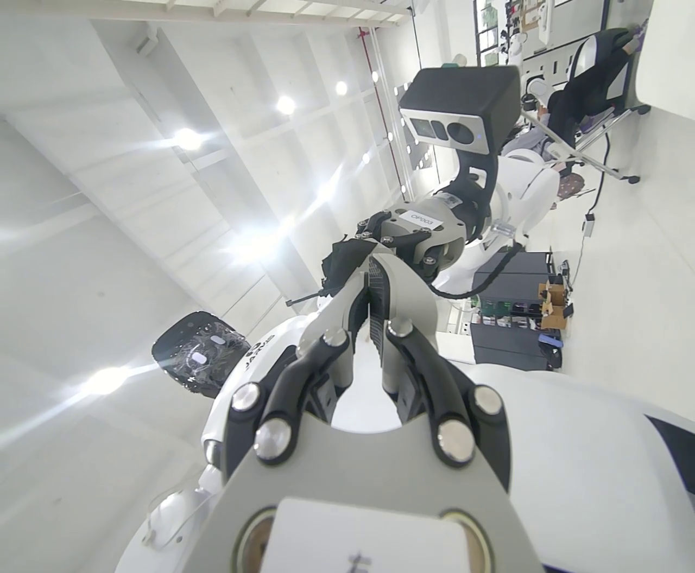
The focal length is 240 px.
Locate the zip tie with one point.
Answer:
(307, 297)

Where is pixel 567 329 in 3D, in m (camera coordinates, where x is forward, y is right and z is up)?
(3.621, 2.982, -0.924)

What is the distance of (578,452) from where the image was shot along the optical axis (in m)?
0.23

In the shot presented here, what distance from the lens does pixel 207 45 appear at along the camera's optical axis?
3414mm

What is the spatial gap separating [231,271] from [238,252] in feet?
1.07

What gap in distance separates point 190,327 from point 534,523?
70.4 centimetres

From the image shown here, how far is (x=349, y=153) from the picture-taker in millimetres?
5525

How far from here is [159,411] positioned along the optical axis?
3.16 m

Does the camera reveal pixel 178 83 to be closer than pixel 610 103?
No

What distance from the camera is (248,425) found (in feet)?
0.21

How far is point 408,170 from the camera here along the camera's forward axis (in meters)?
6.76

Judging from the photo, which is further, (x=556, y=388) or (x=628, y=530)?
(x=556, y=388)

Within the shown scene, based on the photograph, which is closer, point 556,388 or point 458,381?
point 458,381

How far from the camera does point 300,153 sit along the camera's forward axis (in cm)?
458.7

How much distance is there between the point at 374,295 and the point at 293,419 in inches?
2.39

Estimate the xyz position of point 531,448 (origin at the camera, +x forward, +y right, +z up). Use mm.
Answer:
(244, 164, -182)

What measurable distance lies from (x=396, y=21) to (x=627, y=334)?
23.088 ft

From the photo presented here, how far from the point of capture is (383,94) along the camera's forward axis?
607.3cm
